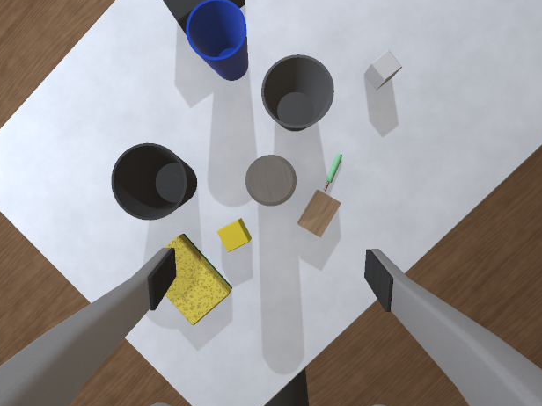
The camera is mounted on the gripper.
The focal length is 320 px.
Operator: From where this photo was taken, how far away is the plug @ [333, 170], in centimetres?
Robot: 44.6
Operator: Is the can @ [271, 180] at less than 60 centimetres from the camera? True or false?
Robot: True.
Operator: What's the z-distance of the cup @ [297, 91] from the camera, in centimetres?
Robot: 44.6
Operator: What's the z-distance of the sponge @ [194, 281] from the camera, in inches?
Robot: 17.5
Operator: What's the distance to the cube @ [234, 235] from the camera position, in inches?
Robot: 17.0
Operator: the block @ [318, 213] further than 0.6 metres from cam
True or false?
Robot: False.
